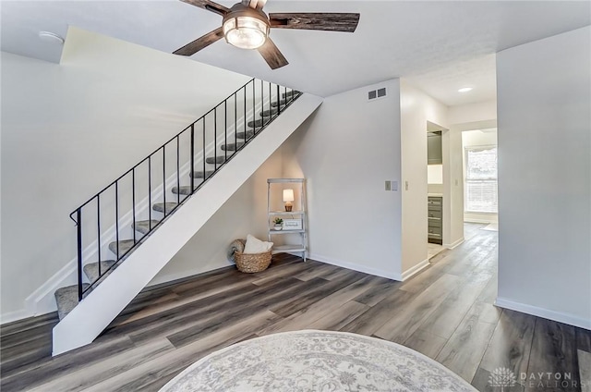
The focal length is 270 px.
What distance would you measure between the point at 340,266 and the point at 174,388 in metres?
2.70

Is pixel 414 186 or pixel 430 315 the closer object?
pixel 430 315

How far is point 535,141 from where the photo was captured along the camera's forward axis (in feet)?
8.05

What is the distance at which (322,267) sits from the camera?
12.9 feet

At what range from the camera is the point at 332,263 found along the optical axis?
404 centimetres

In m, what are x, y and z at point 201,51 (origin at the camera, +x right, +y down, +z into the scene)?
(-0.89, -1.37, 2.53)

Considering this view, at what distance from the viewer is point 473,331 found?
2.22 meters

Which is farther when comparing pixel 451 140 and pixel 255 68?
pixel 451 140

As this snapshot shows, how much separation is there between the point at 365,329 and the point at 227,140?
3.13 meters

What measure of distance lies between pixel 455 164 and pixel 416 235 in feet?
7.28

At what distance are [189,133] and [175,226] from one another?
1.55 meters

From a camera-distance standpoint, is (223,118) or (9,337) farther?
(223,118)

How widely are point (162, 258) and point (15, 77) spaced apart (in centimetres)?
220

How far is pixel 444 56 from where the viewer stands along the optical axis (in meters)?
2.71

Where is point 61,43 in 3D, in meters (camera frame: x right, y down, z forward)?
(-2.03, -1.32, 2.31)

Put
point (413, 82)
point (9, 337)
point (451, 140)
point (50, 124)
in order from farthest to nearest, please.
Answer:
point (451, 140) > point (413, 82) > point (50, 124) > point (9, 337)

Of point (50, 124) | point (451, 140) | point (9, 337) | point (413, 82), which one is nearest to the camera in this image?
point (9, 337)

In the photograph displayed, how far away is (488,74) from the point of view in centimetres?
318

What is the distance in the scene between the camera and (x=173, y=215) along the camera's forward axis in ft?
8.58

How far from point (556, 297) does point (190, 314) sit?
3344 millimetres

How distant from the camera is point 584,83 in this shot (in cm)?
222

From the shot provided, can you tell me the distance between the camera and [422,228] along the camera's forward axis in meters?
3.74

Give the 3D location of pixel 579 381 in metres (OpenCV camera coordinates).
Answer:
(1.75, 1.14, 1.64)
